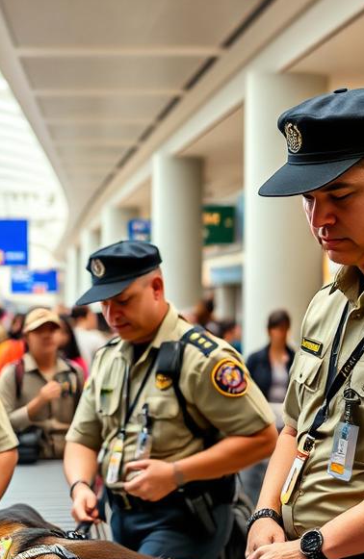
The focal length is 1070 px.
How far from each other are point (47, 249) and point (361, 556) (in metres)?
71.9

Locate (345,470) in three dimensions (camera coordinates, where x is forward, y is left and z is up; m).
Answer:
(2.33, -0.36, -0.42)

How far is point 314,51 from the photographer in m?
10.7

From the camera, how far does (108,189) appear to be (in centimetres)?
2902

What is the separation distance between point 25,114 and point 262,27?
721 cm

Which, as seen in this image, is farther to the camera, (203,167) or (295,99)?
(203,167)

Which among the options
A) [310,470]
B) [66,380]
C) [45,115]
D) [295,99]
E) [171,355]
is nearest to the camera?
[310,470]

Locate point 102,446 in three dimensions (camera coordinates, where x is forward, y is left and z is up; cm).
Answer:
(442, 33, -70)

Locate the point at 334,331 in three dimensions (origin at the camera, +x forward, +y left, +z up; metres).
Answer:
(2.57, -0.36, -0.13)

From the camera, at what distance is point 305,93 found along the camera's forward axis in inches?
467

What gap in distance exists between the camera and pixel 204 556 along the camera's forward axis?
4017mm

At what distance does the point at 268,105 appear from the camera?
39.1 feet

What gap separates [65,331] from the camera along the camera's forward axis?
8421 mm

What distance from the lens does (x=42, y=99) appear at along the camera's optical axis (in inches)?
626

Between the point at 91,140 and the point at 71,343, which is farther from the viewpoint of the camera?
the point at 91,140

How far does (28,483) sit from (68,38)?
684 cm

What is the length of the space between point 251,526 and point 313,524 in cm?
23

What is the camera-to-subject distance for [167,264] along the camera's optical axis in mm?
18139

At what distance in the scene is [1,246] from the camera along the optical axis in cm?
3350

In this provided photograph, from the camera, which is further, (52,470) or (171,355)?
(52,470)

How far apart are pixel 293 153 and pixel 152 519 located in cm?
199

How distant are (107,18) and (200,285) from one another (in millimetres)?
8121

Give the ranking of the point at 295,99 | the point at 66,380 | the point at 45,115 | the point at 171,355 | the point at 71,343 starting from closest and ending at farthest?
the point at 171,355 → the point at 66,380 → the point at 71,343 → the point at 295,99 → the point at 45,115
